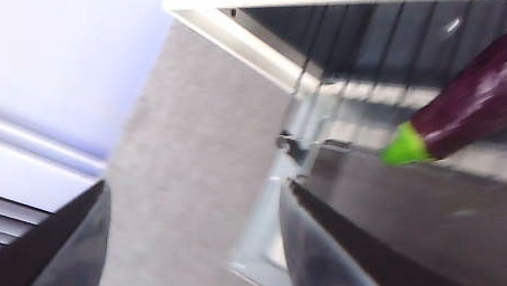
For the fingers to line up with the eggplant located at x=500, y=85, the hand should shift 149 mm right.
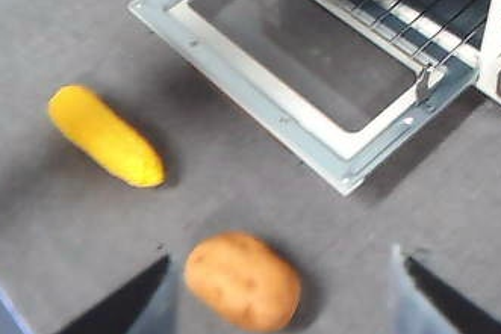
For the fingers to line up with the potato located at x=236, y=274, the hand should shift 38 mm left.
